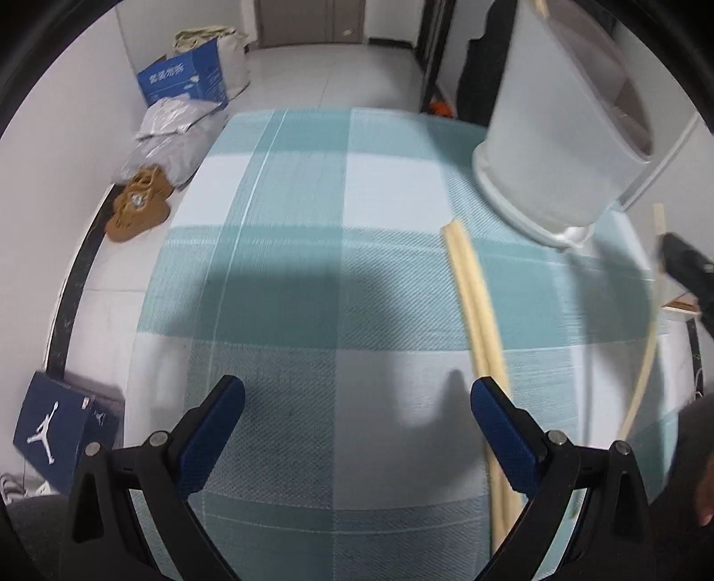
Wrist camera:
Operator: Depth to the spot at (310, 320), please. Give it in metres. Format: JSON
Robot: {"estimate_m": 0.134}
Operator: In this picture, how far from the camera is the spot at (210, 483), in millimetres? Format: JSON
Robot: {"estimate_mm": 97}
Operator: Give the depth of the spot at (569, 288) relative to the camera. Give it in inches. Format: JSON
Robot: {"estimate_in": 6.0}
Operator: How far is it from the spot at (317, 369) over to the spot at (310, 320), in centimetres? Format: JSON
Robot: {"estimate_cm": 2.5}
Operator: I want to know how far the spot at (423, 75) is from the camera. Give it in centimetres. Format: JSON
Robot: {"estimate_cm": 114.8}
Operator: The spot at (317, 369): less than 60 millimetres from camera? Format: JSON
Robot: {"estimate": false}
